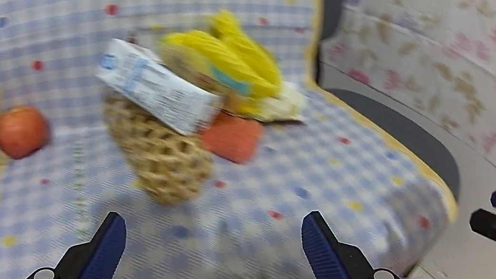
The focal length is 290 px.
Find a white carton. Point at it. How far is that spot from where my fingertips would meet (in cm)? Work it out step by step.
Where the fingertips would meet: at (211, 218), depth ≈ 13.1 cm
White carton: at (131, 70), depth ≈ 24.3 cm
Ahead = object depth - fingertip depth = 24.3 - 13.1 = 11.2 cm
Right of the fingertips ≈ -6.9 cm
Down from the fingertips ≈ -9.7 cm
Straight-line distance = sqrt(ahead^2 + right^2 + down^2) = sqrt(11.2^2 + (-6.9)^2 + (-9.7)^2) = 16.3 cm
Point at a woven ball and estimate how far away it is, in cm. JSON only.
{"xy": [171, 164], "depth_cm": 23.8}
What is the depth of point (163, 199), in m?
0.258
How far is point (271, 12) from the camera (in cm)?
46.1
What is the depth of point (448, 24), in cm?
45.4
